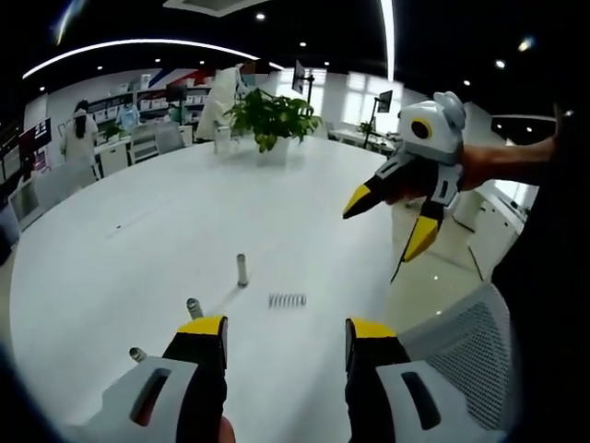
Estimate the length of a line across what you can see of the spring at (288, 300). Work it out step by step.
Physical span ~ 5.3 cm
Edges: (269, 300), (305, 300)
Apparent span = 305 - 269 = 36 px
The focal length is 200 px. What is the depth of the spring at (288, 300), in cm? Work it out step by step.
Depth = focal length * physical span / apparent span = 200 * 5.3 / 36 = 29.4 cm
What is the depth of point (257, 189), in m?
0.575
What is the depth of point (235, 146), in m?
1.082
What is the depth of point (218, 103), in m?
1.192
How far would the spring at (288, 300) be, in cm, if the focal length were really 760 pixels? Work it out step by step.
Depth = focal length * physical span / apparent span = 760 * 5.3 / 36 = 111.9 cm
